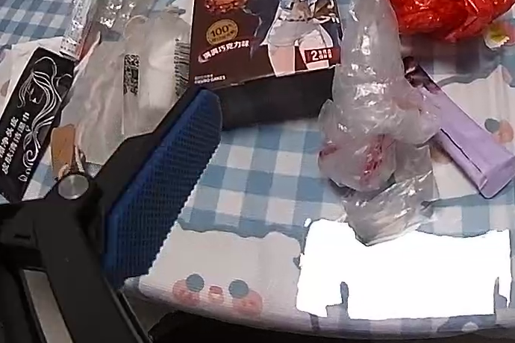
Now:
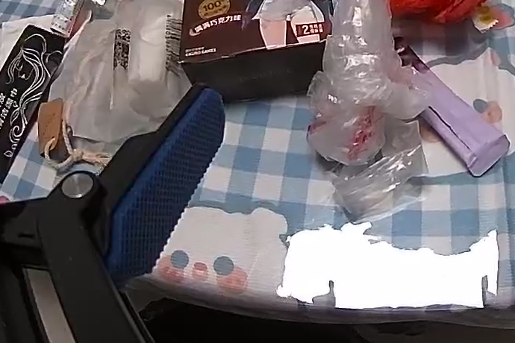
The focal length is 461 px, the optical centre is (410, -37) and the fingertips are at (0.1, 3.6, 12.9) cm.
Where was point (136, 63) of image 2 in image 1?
[145, 89]
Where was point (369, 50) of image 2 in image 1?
[379, 79]
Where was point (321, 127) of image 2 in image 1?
[332, 153]
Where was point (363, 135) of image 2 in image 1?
[375, 162]
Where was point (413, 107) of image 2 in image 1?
[424, 132]
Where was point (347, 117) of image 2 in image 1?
[358, 145]
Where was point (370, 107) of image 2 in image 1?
[381, 135]
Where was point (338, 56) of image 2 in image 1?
[347, 85]
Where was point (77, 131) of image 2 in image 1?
[90, 157]
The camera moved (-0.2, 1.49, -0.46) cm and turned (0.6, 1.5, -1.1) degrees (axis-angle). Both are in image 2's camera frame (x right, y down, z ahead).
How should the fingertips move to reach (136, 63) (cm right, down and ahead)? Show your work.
Same point in image 1: (145, 89)
Lens distortion: too large to triangulate
Depth by eye ≈ 22.9 cm
Right of the camera ≈ -15.9 cm
Down from the camera ≈ 5.8 cm
Offset = (right, down, depth) - fingertips = (-15.9, 5.8, 22.9) - (0.1, 3.6, 12.9) = (-16.0, 2.2, 10.0) cm
Between the fingers? no
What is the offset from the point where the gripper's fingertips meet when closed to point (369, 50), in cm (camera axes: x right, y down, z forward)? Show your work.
Same point in image 1: (379, 79)
Lens distortion: small
Corrected for the turn = (379, 79) rotated by (-0.6, -1.5, 1.1) degrees = (364, 84)
Shift in y = 84 - 50 = 34 px
Pixels from centre = 84 - (-37) = 121 px
Depth = (focal length * move down - pixels from centre * move ahead) / shift = (461 * 1.49 - 121 * (-0.46)) / 34 = (686.89 - (-55.66)) / 34 = 742.55 / 34 = 21.8 cm
Right of the camera = (x - centre x) * depth / focal length = (369 - 410) * 21.8 / 461 = -1.9 cm
Down from the camera = (y - centre y) * depth / focal length = (50 - (-37)) * 21.8 / 461 = 4.1 cm
Offset = (right, down, depth) - fingertips = (-1.9, 4.1, 21.8) - (0.1, 3.6, 12.9) = (-2.0, 0.5, 8.9) cm
Between the fingers? no
